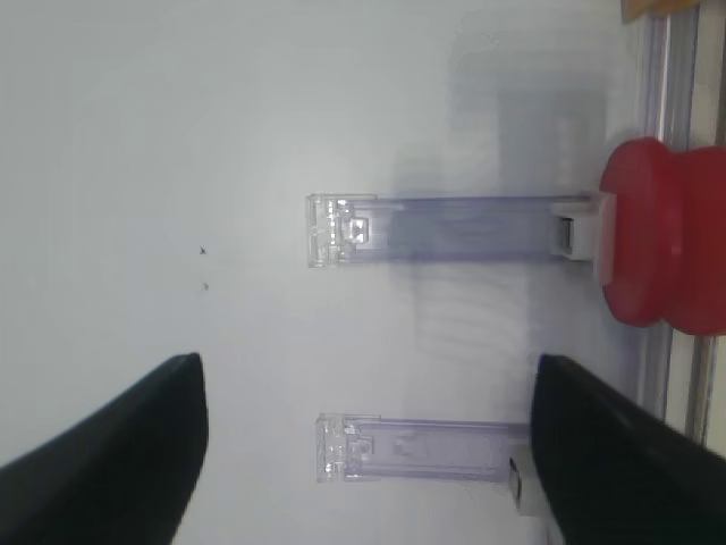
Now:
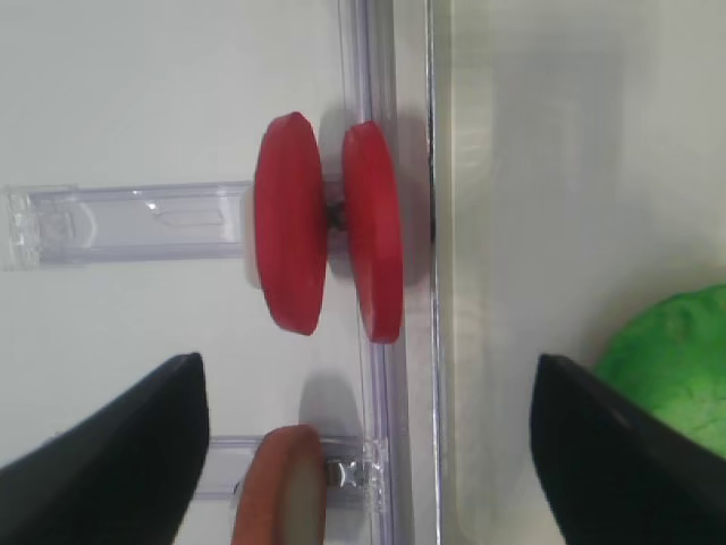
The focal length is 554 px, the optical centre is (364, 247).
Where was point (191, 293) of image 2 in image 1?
[468, 292]
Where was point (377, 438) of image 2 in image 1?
hidden
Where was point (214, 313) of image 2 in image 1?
[488, 311]
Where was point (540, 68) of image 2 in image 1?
out of view
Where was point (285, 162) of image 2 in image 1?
[670, 179]
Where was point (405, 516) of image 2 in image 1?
hidden
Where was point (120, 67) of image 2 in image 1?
[433, 95]
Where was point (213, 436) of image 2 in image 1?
[473, 422]
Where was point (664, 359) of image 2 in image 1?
out of view
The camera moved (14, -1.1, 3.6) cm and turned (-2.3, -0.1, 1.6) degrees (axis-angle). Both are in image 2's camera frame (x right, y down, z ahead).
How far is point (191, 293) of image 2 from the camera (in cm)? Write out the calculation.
Same point in image 1: (468, 292)
Lens distortion: small
Without the rotation = (468, 292) rotated by (2.3, 0.1, -1.6) degrees = (470, 267)
Parallax in x = 470 - 191 = 279 px
Pixels from centre = 470 - 364 = 106 px
Depth = (focal length * move right - pixels from centre * move ahead) / parallax = (554 * 14 - 106 * 3.6) / 279 = (7756 - 381.6) / 279 = 7374.4 / 279 = 26.4 cm
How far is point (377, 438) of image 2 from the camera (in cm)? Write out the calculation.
Same point in image 1: hidden, so can't triangulate
Depth: about 27.2 cm
